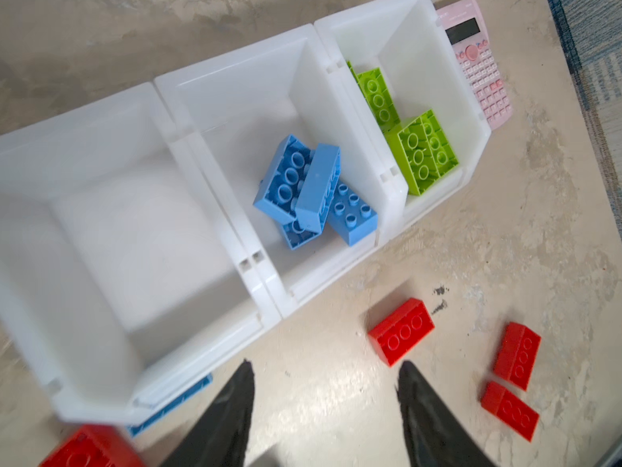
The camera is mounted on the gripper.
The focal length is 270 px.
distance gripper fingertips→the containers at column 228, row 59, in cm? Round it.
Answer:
19 cm
